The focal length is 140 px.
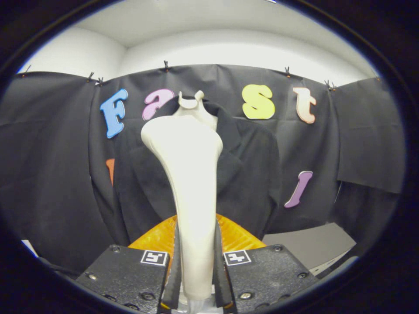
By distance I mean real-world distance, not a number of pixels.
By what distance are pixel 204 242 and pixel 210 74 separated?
43.8cm

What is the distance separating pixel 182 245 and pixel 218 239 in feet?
0.10

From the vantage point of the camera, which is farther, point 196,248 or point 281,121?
point 281,121

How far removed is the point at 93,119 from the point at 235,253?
1.916ft

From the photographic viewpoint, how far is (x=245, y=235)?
0.286 feet

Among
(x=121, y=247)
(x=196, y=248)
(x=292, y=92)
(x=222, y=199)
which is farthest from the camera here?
(x=292, y=92)

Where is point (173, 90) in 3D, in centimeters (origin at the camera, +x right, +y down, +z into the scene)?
(-10.0, -22.5, 36.8)

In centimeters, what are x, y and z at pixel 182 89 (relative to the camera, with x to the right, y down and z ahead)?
(-7.3, -22.7, 36.7)

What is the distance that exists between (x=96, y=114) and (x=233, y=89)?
0.48m

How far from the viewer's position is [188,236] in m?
0.09

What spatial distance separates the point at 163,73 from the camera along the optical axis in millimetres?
360

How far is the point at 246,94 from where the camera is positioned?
1.150ft

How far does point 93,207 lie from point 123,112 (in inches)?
15.29

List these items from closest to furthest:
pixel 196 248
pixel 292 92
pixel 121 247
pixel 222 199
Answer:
pixel 121 247 → pixel 196 248 → pixel 222 199 → pixel 292 92

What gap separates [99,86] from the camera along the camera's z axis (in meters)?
0.36

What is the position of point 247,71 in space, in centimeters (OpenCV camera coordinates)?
(11.5, -28.5, 33.8)

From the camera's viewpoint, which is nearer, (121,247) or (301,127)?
(121,247)

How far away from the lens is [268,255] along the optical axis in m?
0.06

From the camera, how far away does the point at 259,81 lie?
13.39 inches

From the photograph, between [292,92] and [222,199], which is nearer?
[222,199]

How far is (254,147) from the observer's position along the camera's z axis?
229 mm

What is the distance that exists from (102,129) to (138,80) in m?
0.23

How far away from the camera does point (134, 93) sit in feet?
1.23
